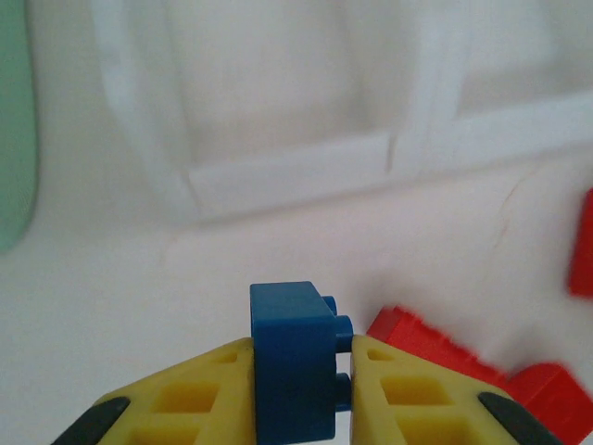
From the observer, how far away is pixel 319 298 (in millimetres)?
99

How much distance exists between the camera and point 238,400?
2.47 inches

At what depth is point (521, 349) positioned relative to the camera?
0.656 ft

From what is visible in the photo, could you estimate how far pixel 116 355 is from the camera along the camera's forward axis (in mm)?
192

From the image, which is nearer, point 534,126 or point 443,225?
point 534,126

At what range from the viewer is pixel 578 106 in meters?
0.17

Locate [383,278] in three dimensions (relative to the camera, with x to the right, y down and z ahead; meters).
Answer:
(0.047, 0.031, 0.200)

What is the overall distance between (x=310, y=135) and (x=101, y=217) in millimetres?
123

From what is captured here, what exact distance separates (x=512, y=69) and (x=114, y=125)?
0.761 feet

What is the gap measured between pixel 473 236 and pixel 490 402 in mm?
161

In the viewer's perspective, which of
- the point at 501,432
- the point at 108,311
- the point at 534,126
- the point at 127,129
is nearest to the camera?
the point at 501,432

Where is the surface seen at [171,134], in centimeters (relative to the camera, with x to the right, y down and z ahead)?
(-6.8, -4.7, 19.8)

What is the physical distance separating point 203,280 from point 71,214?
80 millimetres

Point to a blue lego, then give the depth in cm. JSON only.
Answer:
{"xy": [293, 370], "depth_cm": 8.3}

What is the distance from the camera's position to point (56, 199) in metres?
0.20

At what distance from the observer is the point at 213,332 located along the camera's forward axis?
19.5cm

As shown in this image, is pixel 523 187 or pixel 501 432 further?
pixel 523 187

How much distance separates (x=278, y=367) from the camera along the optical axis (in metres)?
0.08
